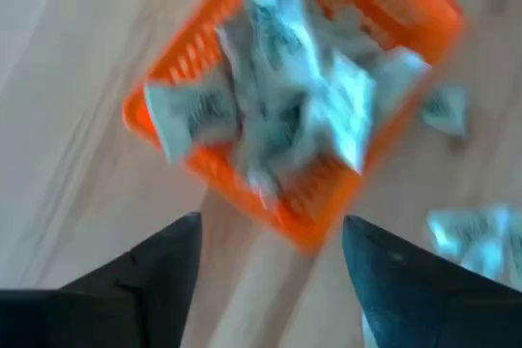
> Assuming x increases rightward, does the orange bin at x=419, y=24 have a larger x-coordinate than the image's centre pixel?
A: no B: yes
B
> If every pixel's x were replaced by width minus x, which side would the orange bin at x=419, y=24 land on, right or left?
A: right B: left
B
